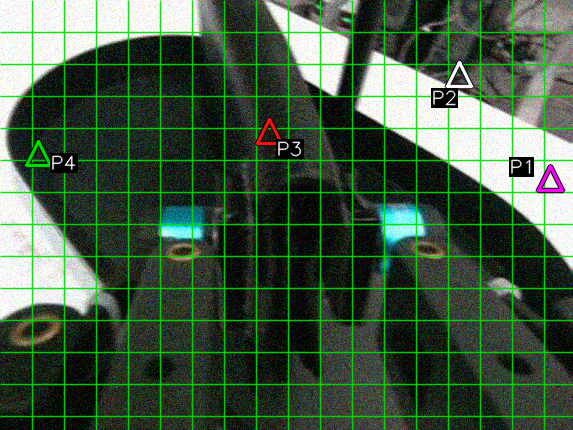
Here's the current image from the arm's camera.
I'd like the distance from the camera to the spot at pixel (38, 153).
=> Roughly 21.2 cm.
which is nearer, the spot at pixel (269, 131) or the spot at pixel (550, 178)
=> The spot at pixel (269, 131).
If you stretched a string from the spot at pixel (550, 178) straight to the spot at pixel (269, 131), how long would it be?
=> Roughly 23.7 cm.
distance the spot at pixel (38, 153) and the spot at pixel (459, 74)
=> Roughly 158.7 cm.
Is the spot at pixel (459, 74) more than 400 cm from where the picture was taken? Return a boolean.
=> False
